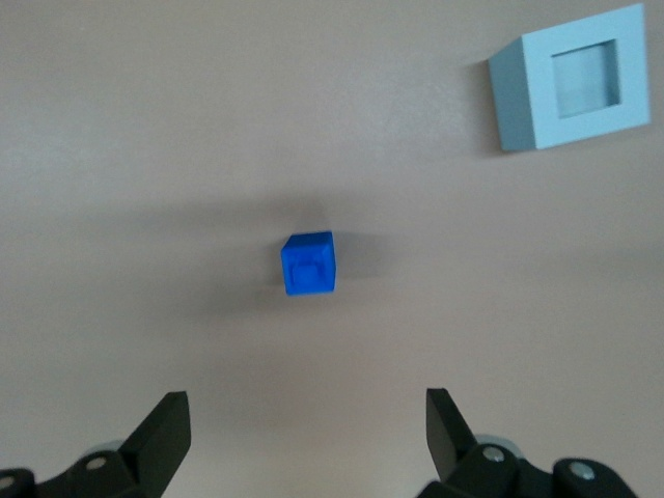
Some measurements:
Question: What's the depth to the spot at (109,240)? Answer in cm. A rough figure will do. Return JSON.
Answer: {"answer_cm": 43}

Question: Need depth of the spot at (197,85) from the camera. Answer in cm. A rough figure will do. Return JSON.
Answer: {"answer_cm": 40}

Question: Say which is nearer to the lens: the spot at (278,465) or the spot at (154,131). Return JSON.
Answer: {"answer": "spot at (154,131)"}

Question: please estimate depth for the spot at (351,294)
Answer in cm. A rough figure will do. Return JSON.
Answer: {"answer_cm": 44}

